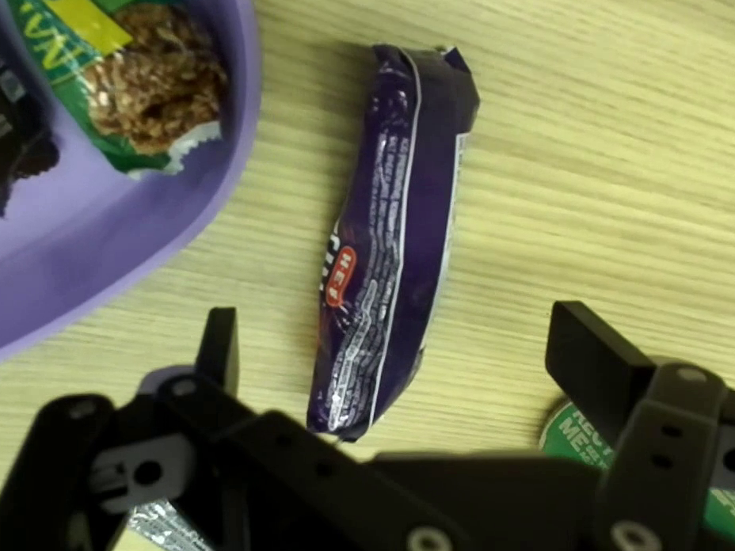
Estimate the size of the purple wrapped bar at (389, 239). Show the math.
Physical span ≈ 12.6 cm
Edges: (349, 442), (428, 50)
Span in the image = √((428 − 349)² + (442 − 50)²) = 400 px
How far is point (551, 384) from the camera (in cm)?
24.0
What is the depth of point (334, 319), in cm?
18.8
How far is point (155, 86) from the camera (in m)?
0.140
